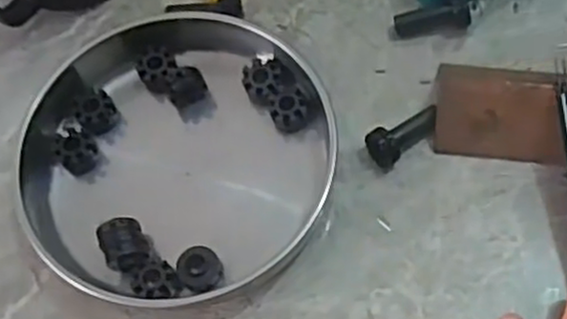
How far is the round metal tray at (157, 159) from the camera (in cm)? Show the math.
Opposite edges: (15, 161), (337, 159)
Actual size ~ 15.1 cm
Size in the image = sqrt((337 - 15)**2 + (161 - 159)**2) = 322 px
Focal length ~ 710 px
Depth = focal length * actual size / size in the image = 710 * 15.1 / 322 = 33.3 cm
